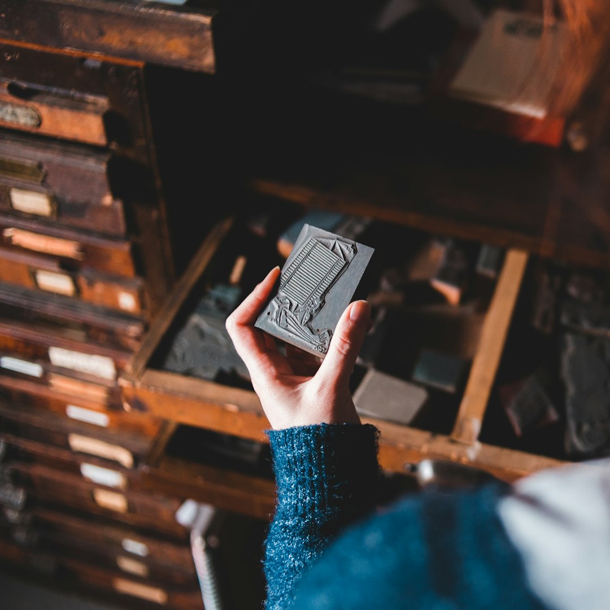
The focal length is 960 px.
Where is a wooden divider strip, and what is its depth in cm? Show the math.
Location: (489, 348)
Edge pixels: (462, 441), (518, 251)
Size in pixels = sqrt((518 - 462)**2 + (441 - 251)**2) = 198 px
Physical size ~ 23.0 cm
Depth = focal length * physical size / size in pixels = 960 * 23.0 / 198 = 111.5 cm
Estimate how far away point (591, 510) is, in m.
0.643
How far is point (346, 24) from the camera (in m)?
1.537
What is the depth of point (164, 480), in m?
1.181
